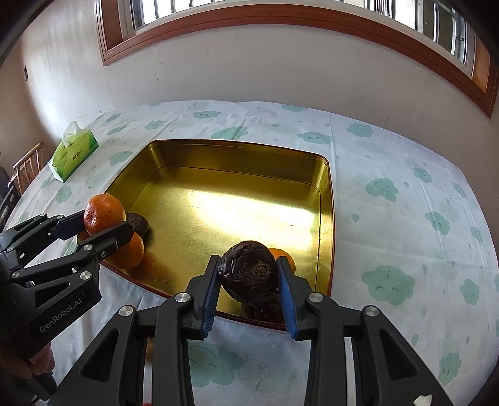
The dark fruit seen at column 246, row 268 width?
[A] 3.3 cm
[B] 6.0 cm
A
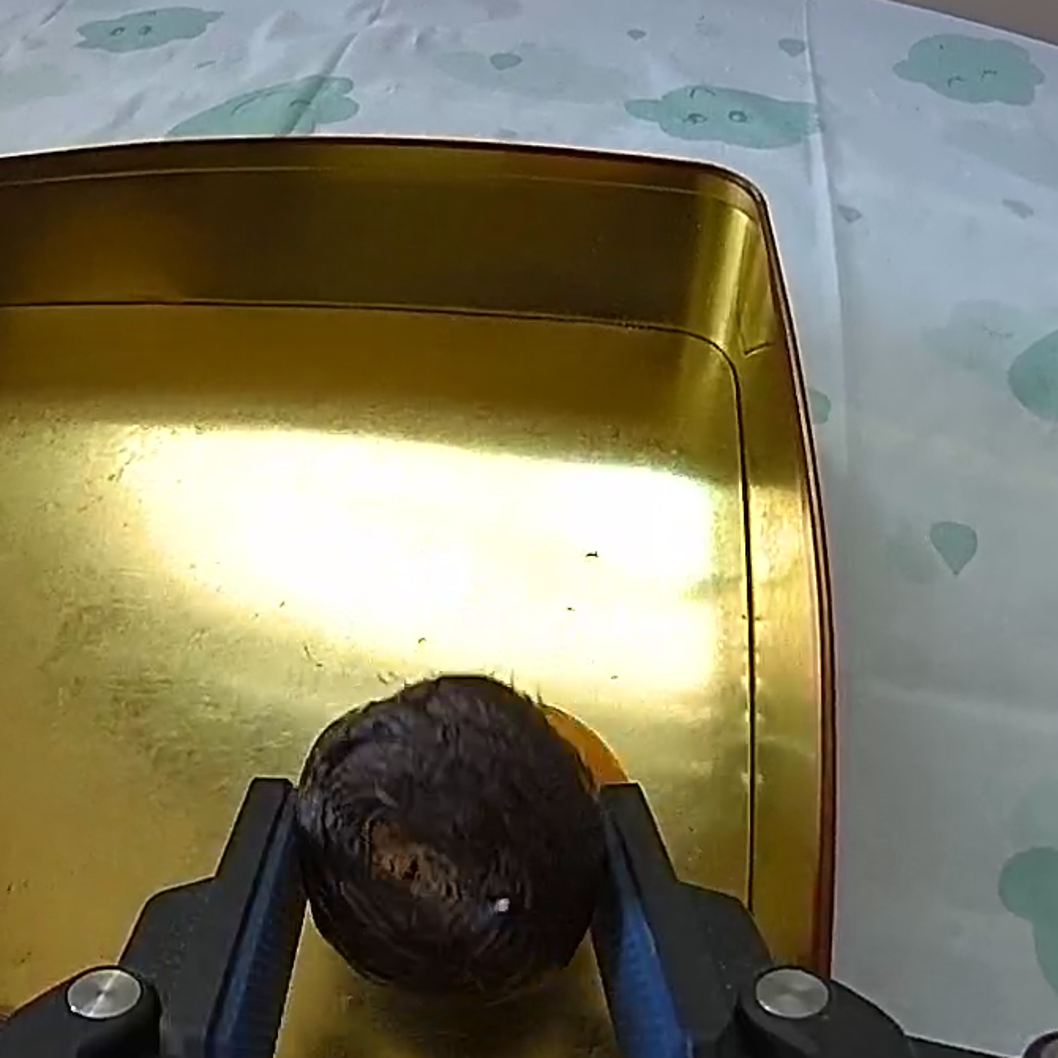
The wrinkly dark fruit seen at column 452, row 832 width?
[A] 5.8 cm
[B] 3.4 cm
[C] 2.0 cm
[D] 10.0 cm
B
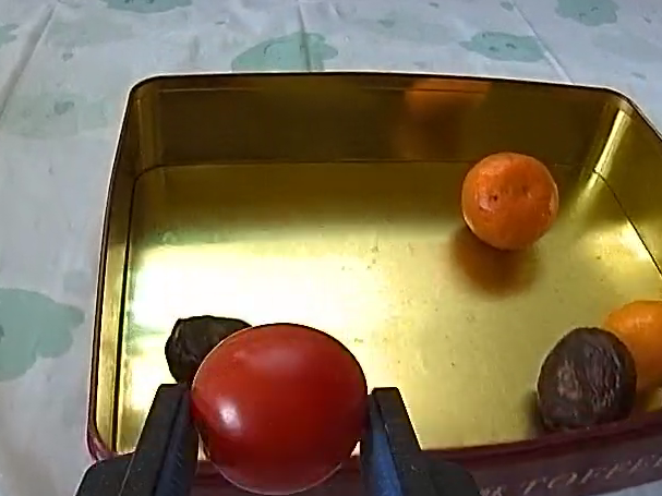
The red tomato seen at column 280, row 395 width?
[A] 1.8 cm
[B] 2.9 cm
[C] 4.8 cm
B
